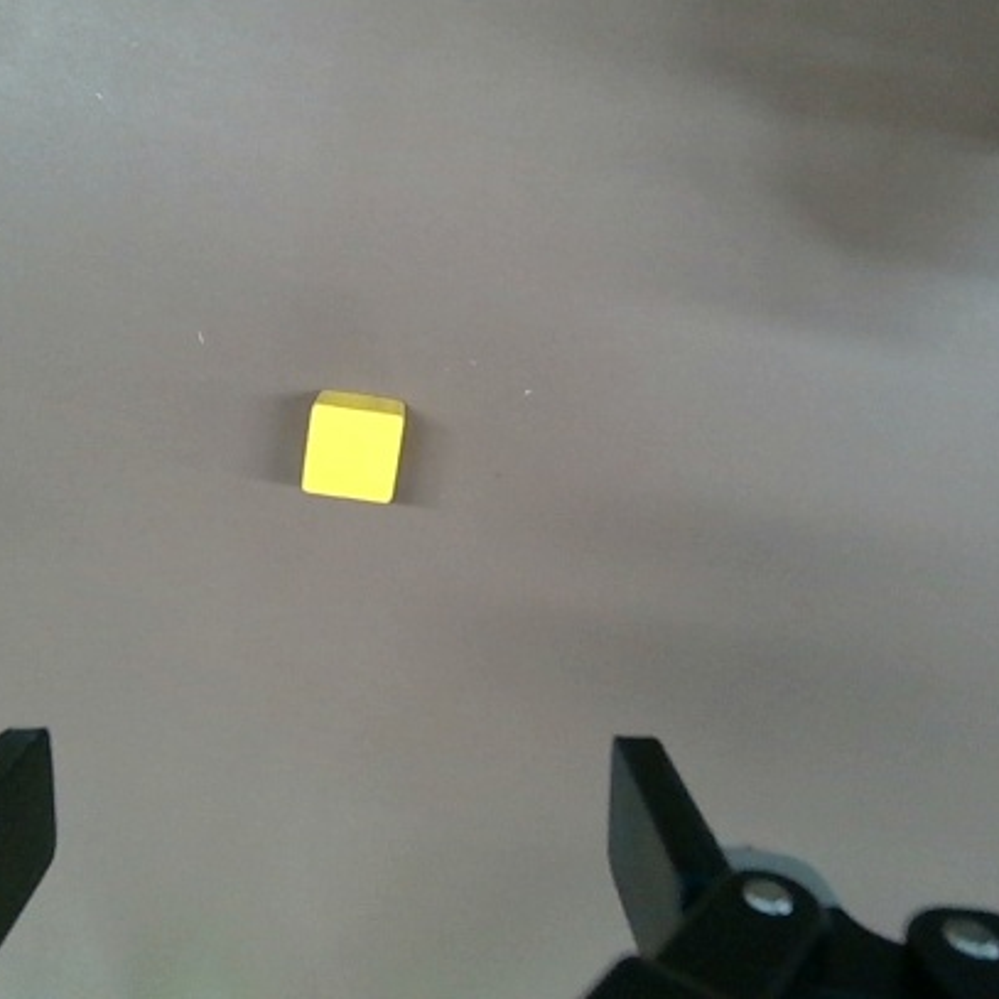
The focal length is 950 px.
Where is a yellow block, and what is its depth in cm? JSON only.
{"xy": [357, 428], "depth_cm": 50.9}
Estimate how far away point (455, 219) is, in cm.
53.6
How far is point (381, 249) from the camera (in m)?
0.54
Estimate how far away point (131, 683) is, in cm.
59.0
